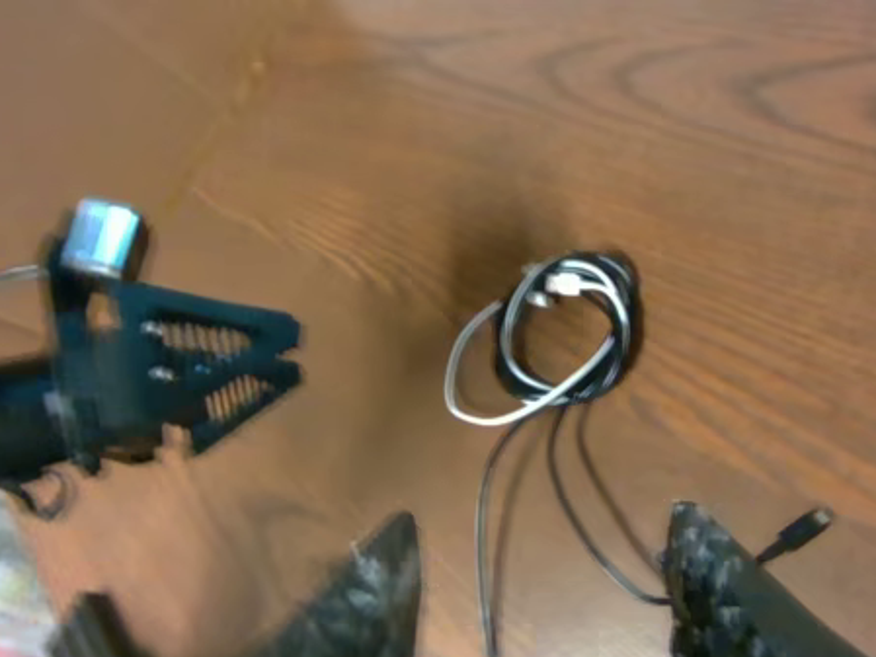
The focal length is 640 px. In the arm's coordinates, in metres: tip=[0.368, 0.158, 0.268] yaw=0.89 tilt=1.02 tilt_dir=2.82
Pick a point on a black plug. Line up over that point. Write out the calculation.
Black plug: pixel (812, 523)
Spot straight below the gripper: (811, 655)
Offset right in the image ~ 0.012 m
Offset up in the image ~ 0.061 m
Image right, in the arm's axes = (cos(yaw), sin(yaw)) = (cos(0.89), sin(0.89)) = (0.629, 0.777)
Image up, in the arm's axes = (-sin(yaw), cos(yaw)) = (-0.777, 0.629)
Move = offset right * image right + offset up * image up = 0.012 * (0.629, 0.777) + 0.061 * (-0.777, 0.629) = (-0.040, 0.048) m
New position = tip + move = (0.368, 0.158) + (-0.040, 0.048) = (0.328, 0.206) m
Distance to move = sqrt((-0.040)**2 + 0.048**2) = 0.062 m
Lined up before the move (within 0.02 m)? 0.062 >= 0.02, so no
